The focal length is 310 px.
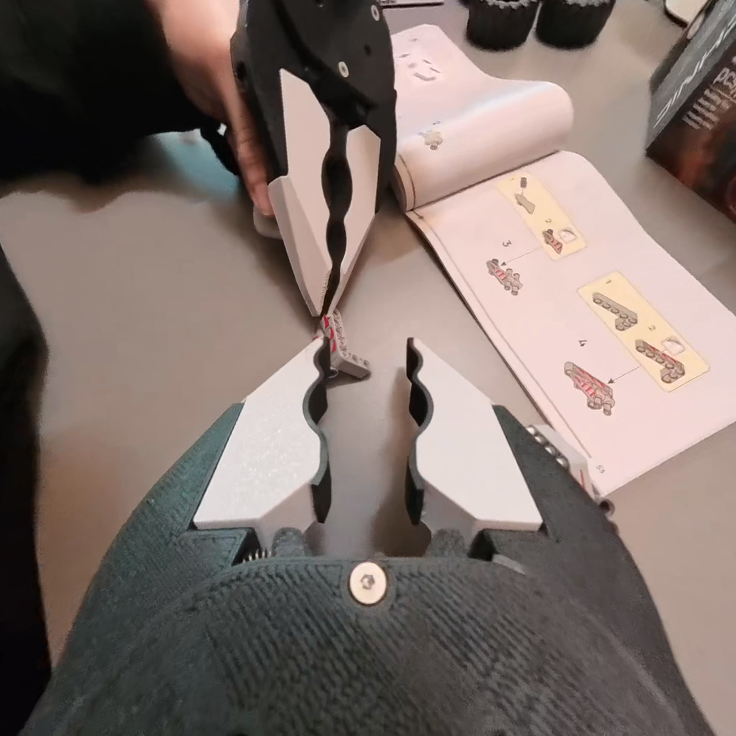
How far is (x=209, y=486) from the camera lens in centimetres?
6.9

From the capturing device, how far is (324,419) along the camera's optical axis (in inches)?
6.40

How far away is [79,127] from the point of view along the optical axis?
0.19 m

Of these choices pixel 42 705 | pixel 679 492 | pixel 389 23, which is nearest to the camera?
pixel 42 705

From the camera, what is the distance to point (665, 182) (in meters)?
0.21

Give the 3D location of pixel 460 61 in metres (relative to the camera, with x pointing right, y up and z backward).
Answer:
(0.078, 0.261, -0.263)

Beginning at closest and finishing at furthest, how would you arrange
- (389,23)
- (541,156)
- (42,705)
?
1. (42,705)
2. (541,156)
3. (389,23)

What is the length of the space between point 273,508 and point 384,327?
0.13 metres

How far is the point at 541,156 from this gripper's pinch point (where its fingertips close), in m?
0.20

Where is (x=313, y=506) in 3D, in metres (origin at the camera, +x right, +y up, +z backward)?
(-0.013, -0.032, -0.072)

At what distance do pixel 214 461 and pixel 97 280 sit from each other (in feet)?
0.66

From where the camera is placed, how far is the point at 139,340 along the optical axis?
0.18 metres

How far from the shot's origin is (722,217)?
0.649 feet

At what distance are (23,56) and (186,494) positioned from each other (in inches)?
10.13

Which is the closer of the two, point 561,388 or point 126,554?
point 126,554

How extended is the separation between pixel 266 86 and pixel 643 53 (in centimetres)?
34.0

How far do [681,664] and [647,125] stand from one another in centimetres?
32.7

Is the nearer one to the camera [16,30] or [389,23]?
[16,30]

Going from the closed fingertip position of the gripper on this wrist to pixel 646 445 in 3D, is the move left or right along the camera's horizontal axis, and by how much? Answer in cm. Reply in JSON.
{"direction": "right", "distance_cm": 13.6}

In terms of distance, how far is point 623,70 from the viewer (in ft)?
0.83

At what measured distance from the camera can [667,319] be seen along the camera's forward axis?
0.572ft

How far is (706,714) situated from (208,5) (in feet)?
1.17

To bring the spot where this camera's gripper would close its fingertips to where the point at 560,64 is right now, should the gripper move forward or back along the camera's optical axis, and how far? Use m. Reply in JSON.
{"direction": "forward", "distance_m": 0.106}

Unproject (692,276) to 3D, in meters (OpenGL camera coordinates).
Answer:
(0.192, 0.054, -0.183)

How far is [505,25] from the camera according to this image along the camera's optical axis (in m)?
0.26

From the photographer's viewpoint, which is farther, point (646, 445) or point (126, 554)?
point (646, 445)

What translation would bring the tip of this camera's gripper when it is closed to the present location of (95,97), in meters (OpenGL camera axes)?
(-0.157, 0.142, -0.026)
